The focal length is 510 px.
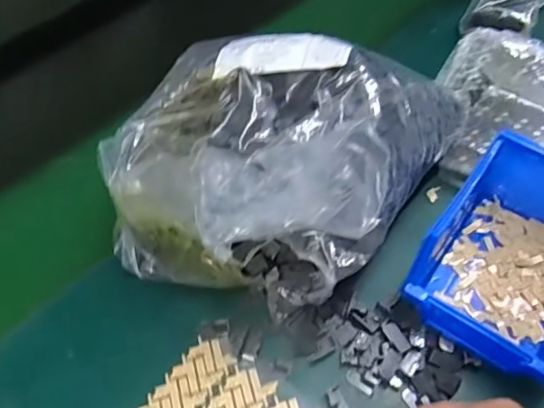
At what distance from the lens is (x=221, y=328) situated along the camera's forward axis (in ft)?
1.19

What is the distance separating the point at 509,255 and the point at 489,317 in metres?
0.06

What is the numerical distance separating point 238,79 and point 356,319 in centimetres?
18.7

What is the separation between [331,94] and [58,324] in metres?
0.26

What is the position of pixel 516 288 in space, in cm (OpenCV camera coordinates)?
(17.8, 6.2, 37.3)

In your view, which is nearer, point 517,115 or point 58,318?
point 58,318

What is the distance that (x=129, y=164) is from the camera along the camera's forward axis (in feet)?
1.09

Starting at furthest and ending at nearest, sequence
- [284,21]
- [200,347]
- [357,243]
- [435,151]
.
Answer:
[284,21] → [435,151] → [200,347] → [357,243]

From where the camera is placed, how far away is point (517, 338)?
0.35 m

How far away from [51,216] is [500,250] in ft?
1.18

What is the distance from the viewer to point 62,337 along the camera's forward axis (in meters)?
0.36

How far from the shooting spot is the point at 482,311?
1.195 ft

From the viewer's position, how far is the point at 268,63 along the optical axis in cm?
35.3

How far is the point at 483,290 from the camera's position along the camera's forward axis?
1.219ft

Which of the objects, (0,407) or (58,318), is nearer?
(0,407)

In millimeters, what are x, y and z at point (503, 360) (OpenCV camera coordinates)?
(146, 99, 324)

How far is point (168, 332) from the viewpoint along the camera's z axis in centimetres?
36.6

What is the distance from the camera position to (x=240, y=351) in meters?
0.35

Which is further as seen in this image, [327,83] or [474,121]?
[474,121]

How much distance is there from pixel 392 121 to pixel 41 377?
0.30 m

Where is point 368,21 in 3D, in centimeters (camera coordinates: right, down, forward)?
(10.7, -20.3, 56.5)

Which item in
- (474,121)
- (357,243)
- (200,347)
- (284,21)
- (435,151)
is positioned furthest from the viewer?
(284,21)

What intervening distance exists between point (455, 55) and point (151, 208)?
366 millimetres
